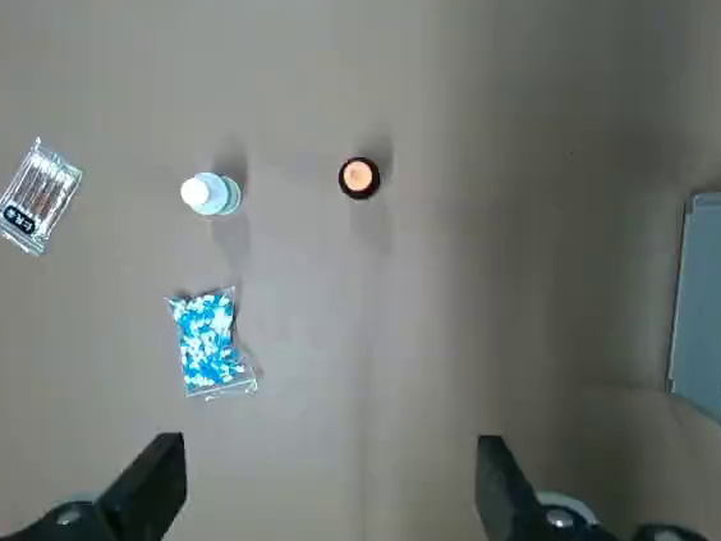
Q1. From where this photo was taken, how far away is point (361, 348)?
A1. 24.7 inches

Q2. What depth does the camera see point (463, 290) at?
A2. 24.2 inches

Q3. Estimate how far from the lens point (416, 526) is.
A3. 25.4 inches

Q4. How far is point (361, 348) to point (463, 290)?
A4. 5.8 inches

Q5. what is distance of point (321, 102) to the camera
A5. 23.6 inches

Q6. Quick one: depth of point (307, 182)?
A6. 24.0 inches

